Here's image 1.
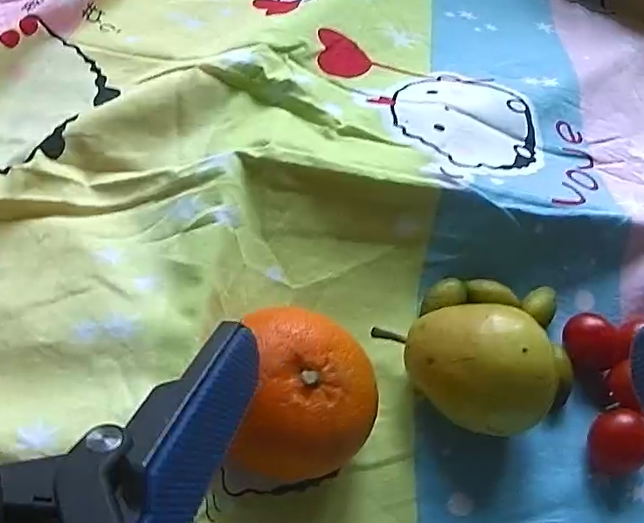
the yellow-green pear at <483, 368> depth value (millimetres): 191
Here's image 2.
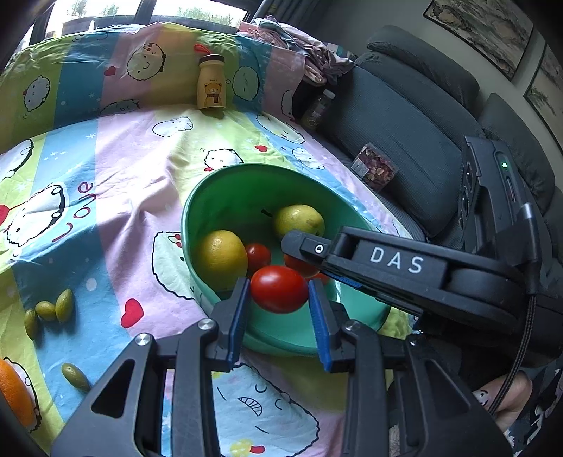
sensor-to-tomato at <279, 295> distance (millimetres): 109
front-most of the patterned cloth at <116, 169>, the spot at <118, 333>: spot at <118, 333>
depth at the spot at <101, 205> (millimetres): 173
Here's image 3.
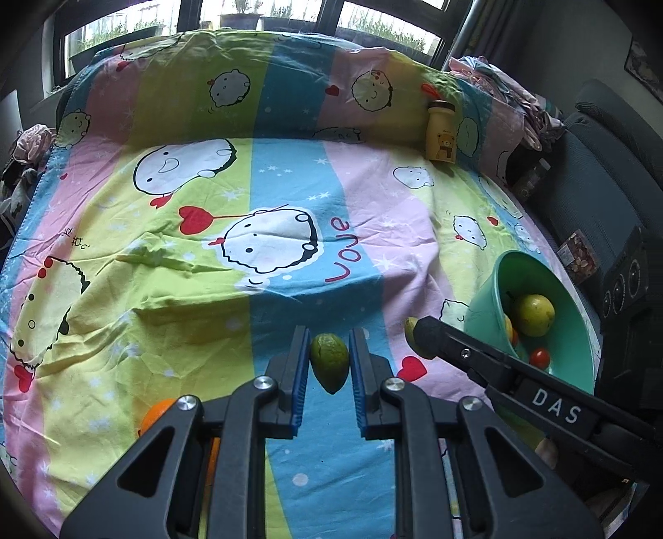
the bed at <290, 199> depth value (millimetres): 297
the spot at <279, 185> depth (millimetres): 316
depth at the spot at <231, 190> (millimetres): 291
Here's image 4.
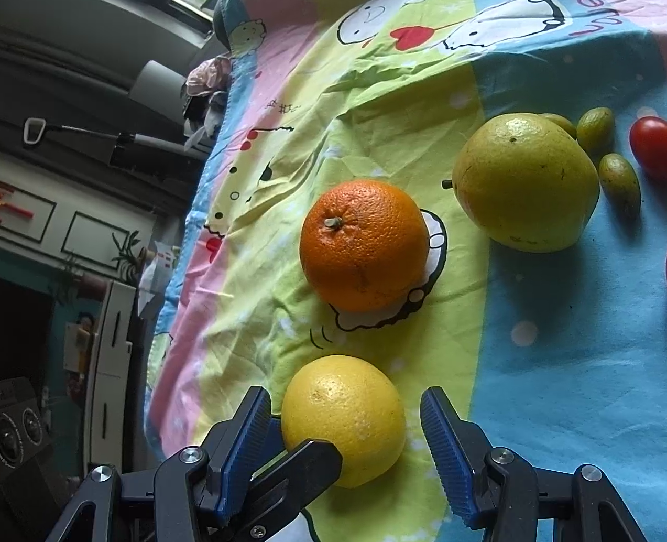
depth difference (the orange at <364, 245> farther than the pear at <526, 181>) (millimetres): 44
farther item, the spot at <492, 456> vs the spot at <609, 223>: spot at <609, 223>
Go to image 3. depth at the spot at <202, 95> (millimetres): 328
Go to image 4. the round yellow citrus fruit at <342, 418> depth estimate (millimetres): 107
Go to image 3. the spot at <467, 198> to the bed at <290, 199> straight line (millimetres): 332
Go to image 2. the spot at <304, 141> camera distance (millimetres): 562
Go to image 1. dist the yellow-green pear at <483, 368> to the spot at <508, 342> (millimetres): 14
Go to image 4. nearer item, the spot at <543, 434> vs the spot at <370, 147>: spot at <543, 434>
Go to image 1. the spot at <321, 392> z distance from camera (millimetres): 176
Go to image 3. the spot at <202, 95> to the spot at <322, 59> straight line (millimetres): 236
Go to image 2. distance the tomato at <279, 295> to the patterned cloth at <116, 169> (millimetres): 275
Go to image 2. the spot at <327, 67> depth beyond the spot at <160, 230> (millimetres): 369
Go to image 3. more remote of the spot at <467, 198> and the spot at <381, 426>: spot at <467, 198>
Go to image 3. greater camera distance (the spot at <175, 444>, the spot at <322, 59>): spot at <322, 59>
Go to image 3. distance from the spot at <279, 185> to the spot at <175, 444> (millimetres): 315
